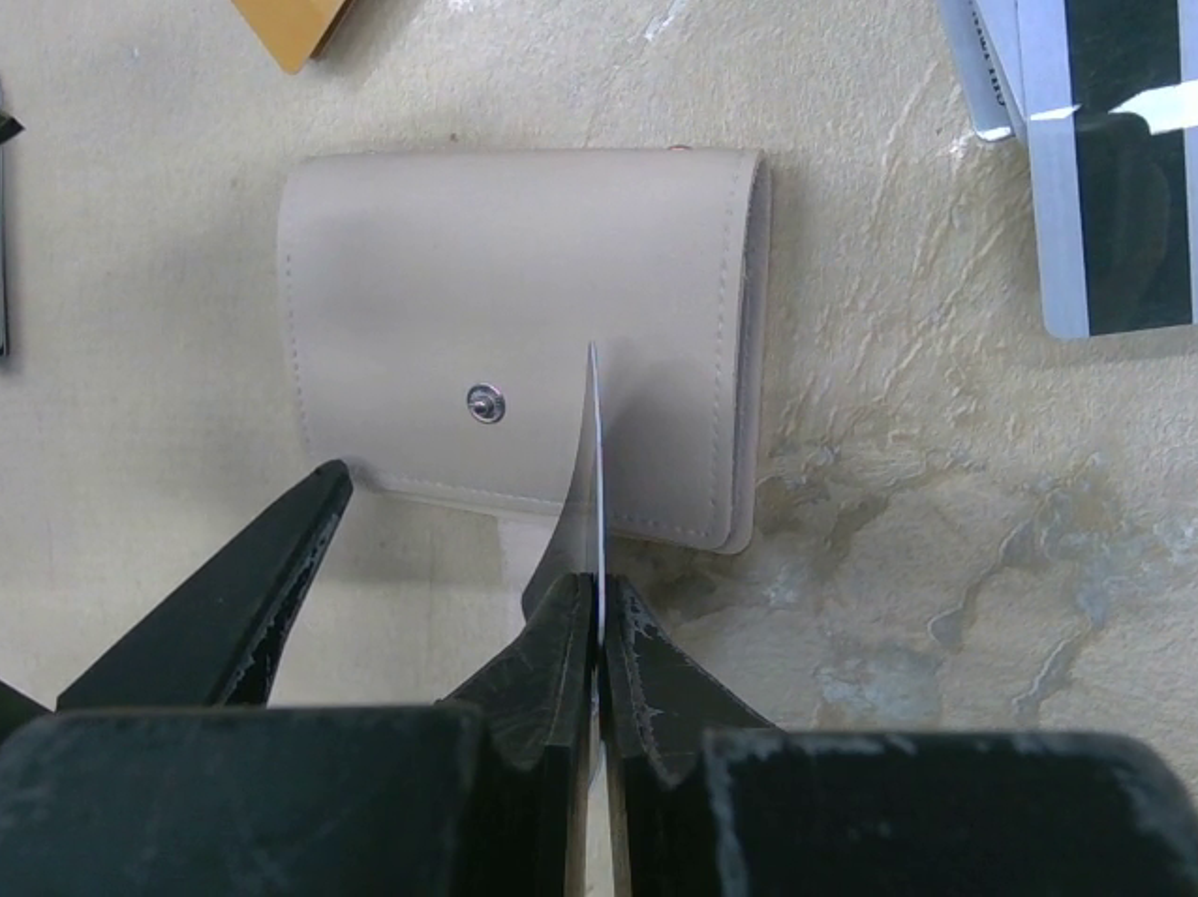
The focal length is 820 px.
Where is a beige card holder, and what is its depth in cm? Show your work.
Location: (476, 259)
Edge pixels: (509, 513), (528, 152)
Size in pixels = sqrt((528 - 509)**2 + (513 - 152)**2) = 361 px
True size ~ 7.5 cm
Distance from the camera = focal length * true size / size in pixels = 820 * 7.5 / 361 = 17.0 cm
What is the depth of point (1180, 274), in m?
0.113
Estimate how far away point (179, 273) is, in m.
0.222
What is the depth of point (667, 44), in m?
0.150
